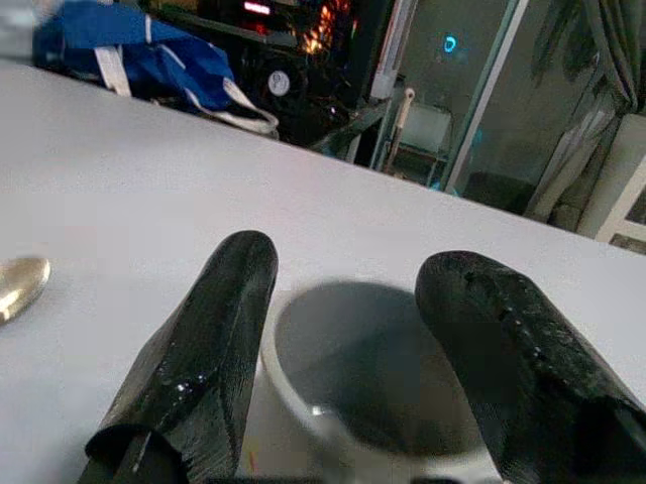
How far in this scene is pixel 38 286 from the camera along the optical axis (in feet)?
0.741

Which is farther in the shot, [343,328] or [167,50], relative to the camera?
[167,50]

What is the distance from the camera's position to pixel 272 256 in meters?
0.099

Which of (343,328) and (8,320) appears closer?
(343,328)

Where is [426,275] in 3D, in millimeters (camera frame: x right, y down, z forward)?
(25, 9, 101)

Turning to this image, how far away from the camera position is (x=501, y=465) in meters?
0.072

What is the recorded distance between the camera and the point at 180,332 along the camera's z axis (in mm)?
62

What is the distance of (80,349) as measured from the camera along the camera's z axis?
0.656 feet

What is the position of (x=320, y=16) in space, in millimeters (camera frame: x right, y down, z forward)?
(-9, -625, 1152)

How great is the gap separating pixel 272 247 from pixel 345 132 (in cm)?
94.7

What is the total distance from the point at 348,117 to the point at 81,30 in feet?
1.959

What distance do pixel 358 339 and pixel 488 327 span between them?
0.355ft

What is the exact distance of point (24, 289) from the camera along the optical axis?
0.217 metres

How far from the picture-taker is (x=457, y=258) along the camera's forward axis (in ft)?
0.285

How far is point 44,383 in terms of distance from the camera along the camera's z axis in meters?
0.180

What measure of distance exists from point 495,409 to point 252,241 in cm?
5.9

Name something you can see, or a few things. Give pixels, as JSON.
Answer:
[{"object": "white mug", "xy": [373, 402]}]

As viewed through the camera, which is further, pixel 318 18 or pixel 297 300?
pixel 318 18
